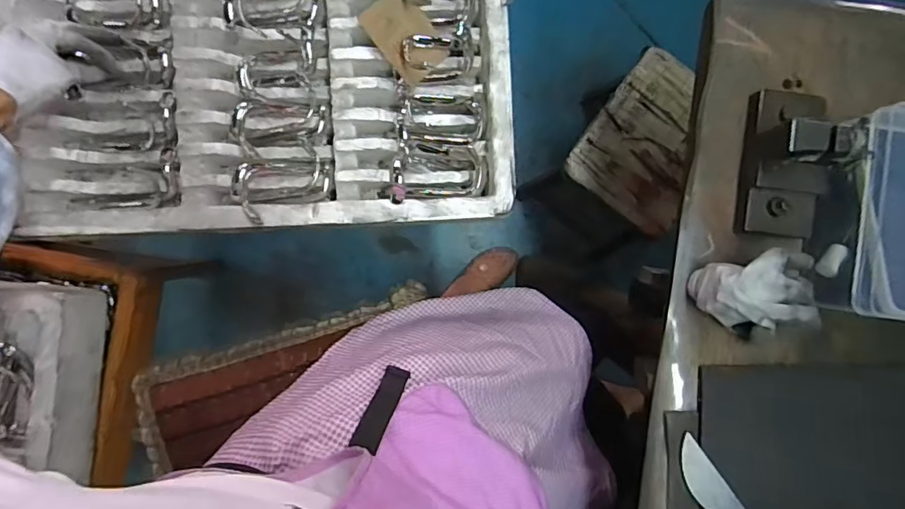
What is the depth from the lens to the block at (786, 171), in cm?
44.8
